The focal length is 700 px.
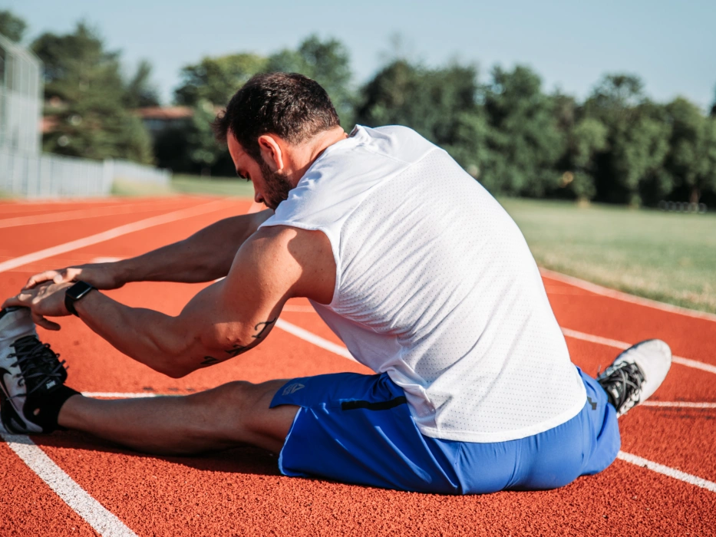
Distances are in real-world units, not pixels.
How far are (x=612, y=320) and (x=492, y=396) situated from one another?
5.44m

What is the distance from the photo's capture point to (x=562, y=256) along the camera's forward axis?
14.4m

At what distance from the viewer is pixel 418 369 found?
2.37 metres

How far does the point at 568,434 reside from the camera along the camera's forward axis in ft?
8.26

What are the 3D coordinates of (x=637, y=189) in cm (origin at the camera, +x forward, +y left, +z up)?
(7532, -3005, 855)

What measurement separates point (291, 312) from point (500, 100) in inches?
2818

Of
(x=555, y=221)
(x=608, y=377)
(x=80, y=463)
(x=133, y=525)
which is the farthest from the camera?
(x=555, y=221)

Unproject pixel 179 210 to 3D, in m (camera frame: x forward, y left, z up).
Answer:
(26.35, 6.67, 2.16)

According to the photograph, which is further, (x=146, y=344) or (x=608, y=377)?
(x=608, y=377)

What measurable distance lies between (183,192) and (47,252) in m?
46.9

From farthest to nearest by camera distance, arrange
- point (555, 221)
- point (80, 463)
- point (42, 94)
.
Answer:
point (42, 94) → point (555, 221) → point (80, 463)

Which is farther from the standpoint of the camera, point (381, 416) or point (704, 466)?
point (704, 466)

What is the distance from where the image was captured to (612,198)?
76.2m

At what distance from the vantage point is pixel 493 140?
72.0 metres

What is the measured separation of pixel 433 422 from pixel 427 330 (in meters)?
0.32

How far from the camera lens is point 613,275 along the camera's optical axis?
36.8 ft

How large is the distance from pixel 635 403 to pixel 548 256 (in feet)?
37.2

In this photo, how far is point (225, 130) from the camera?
2524 millimetres

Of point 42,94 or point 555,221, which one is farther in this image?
point 42,94

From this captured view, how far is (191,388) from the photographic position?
4091 mm

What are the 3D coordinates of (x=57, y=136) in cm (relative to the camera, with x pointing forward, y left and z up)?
(6278, 2669, 1168)

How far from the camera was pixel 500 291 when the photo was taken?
2330 mm

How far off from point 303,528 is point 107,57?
80653mm
